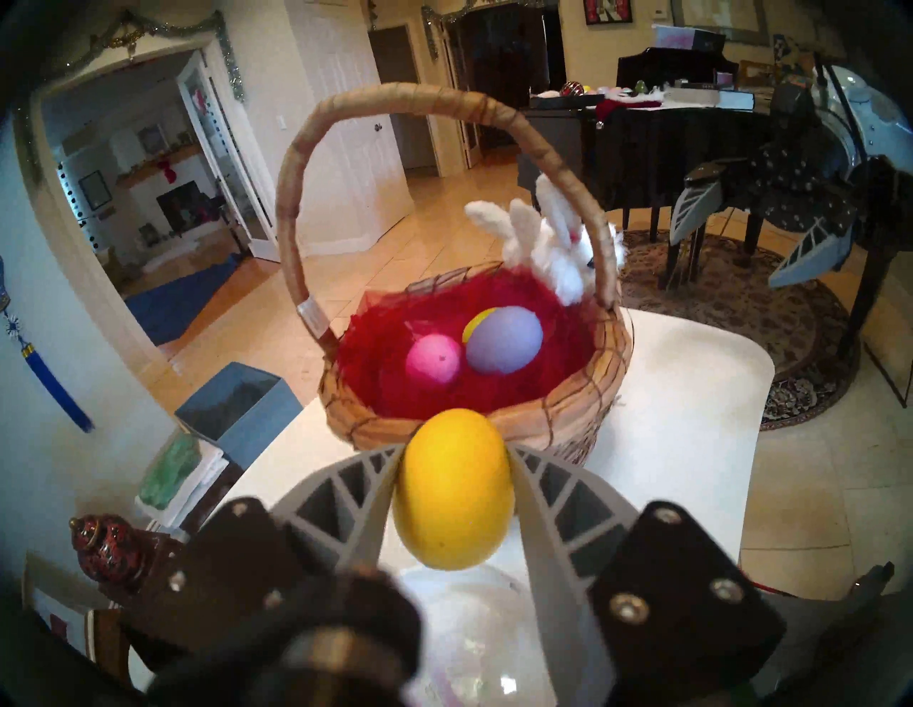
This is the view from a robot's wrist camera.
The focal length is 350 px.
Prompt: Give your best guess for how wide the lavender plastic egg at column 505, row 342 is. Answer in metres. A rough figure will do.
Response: My estimate is 0.05 metres.

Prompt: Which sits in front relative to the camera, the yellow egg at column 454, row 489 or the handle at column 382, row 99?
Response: Closer: the yellow egg

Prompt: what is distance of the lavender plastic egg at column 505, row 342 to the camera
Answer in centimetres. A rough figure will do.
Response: About 21 centimetres.

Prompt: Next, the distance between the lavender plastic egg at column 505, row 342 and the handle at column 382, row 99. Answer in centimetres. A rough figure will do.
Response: ~15 centimetres

